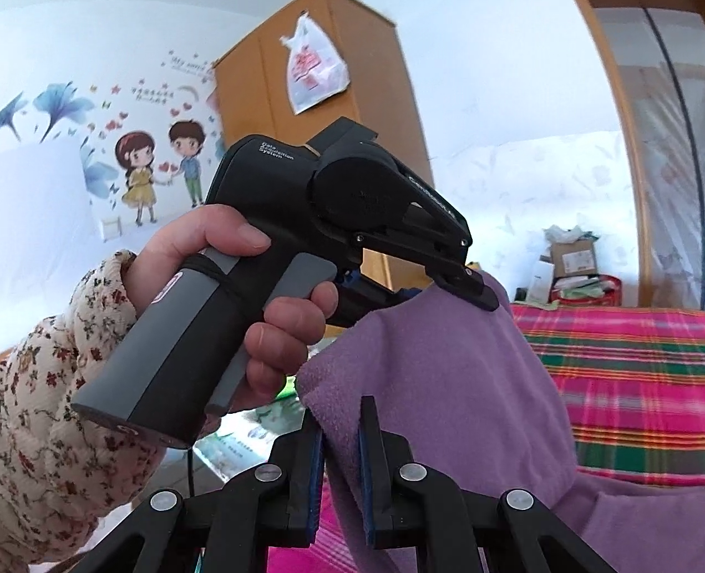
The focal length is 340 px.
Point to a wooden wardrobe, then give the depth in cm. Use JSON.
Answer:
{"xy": [378, 83], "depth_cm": 124.1}

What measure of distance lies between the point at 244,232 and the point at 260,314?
0.03 metres

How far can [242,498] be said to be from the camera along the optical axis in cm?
6.1

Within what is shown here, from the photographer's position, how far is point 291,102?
1241 millimetres

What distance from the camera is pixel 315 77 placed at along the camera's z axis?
3.432ft

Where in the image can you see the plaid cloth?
(678,368)

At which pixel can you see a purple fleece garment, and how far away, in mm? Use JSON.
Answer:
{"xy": [445, 378], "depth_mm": 152}

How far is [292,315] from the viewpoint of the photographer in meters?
0.13

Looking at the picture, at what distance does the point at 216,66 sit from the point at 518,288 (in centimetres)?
193.3

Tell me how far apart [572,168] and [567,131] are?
0.16 meters

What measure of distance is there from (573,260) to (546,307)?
71.0cm

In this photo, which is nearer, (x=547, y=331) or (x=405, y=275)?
(x=547, y=331)

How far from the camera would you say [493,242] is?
4.905ft

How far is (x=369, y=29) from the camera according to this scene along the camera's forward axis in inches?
48.00

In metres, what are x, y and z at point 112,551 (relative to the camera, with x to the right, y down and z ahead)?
(-0.048, 0.051, 0.039)

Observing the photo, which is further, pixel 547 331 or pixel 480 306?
pixel 547 331

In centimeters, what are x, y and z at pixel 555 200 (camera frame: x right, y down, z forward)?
(87.5, -38.8, 126.1)

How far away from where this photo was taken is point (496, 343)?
181 mm

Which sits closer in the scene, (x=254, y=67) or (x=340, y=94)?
(x=340, y=94)

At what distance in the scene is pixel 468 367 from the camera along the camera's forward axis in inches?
6.27
